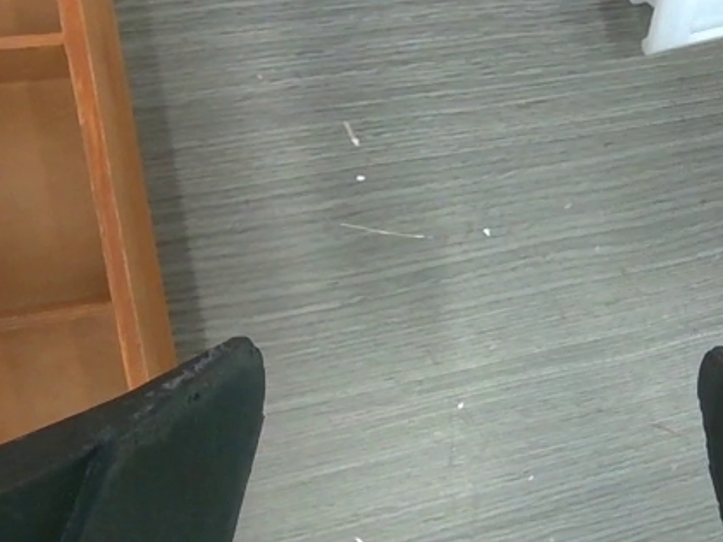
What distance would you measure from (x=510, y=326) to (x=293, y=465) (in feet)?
0.340

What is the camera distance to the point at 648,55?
0.994 ft

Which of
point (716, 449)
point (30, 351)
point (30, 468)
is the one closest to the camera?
point (30, 468)

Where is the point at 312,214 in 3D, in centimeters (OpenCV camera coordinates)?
(-1.8, -2.2, 29.8)

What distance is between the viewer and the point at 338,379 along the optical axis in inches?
11.96

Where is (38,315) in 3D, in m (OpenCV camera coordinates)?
(-0.098, 0.014, 0.250)

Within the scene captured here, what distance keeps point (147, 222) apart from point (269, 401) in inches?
3.22

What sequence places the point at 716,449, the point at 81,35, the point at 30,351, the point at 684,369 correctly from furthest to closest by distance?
the point at 684,369, the point at 30,351, the point at 81,35, the point at 716,449

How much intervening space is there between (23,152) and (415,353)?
16.1 centimetres

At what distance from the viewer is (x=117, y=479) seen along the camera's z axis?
0.097m

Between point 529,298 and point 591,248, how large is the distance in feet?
0.114

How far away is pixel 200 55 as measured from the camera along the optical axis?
29.2 cm

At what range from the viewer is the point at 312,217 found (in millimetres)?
299

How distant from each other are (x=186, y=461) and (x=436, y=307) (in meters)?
0.196

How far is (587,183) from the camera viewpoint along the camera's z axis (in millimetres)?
305

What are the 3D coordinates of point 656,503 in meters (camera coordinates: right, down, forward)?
(0.133, 0.105, 0.317)

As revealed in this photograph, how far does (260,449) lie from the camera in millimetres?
304

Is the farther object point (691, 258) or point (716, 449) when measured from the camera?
point (691, 258)

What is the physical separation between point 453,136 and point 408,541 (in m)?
0.168

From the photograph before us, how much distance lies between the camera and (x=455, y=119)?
0.299m

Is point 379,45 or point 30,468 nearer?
point 30,468

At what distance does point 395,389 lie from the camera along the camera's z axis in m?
0.305
